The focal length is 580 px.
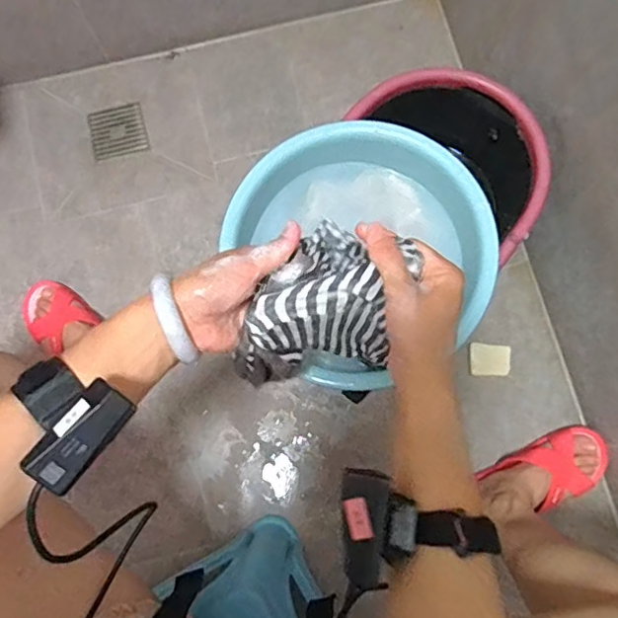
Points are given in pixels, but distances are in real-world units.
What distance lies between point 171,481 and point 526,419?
55.6cm

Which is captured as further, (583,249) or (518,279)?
(518,279)

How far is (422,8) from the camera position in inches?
40.24

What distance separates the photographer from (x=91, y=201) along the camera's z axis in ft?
3.24

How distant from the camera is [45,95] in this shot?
3.388 ft

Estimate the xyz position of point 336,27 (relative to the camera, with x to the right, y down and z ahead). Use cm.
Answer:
(4.8, -50.3, 103.9)

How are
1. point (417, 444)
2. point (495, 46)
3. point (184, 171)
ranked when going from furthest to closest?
point (184, 171), point (495, 46), point (417, 444)

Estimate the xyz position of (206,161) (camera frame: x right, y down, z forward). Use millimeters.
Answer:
(-177, -256, 1008)

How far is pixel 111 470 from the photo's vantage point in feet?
2.89

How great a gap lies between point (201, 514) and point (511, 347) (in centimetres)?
54.8

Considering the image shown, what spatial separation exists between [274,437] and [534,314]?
1.507 feet

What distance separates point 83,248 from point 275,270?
638 millimetres

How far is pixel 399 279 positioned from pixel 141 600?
396mm

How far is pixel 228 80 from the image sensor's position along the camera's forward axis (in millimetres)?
1028

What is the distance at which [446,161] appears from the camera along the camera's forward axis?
612mm

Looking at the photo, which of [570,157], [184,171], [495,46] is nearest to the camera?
[570,157]

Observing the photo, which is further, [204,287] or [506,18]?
[506,18]

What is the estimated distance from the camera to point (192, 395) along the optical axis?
91.4cm

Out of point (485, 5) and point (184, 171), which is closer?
point (485, 5)

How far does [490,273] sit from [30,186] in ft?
2.60

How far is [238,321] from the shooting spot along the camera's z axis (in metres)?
0.46

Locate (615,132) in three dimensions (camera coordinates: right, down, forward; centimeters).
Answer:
(34.1, -19.6, 64.8)

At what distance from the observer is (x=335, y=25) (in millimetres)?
1039
